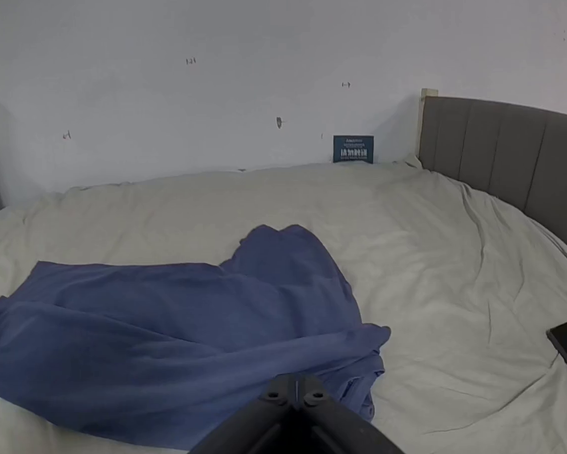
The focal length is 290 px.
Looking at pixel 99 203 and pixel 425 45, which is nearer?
pixel 99 203

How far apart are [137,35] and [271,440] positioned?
1335 mm

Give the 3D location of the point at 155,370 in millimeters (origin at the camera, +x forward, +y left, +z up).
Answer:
(263, 142, -151)

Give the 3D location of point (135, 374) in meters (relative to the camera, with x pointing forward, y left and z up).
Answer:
(0.258, 0.166, -0.157)

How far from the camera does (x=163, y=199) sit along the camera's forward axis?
0.816 metres

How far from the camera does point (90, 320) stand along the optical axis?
13.02 inches

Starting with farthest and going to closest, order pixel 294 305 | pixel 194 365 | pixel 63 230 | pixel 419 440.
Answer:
1. pixel 63 230
2. pixel 294 305
3. pixel 194 365
4. pixel 419 440

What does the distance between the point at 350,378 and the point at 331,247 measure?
288 mm

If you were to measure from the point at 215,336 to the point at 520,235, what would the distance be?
1.969 ft

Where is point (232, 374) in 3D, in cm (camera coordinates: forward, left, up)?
(24.3, 5.0, -13.8)

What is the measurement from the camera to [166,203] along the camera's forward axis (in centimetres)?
77.8

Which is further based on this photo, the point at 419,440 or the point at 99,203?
the point at 99,203

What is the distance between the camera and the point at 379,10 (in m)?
0.914

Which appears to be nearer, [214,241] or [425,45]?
[214,241]

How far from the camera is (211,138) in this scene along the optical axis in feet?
3.642

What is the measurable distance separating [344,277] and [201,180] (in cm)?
71.8

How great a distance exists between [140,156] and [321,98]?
78.6 centimetres

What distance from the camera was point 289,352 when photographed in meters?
0.256

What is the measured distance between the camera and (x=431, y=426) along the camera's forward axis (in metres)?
0.202

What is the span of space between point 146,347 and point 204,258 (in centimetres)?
21.5

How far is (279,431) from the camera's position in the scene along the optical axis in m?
0.069

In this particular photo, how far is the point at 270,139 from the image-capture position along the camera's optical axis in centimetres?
112.9

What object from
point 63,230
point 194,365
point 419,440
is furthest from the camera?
point 63,230
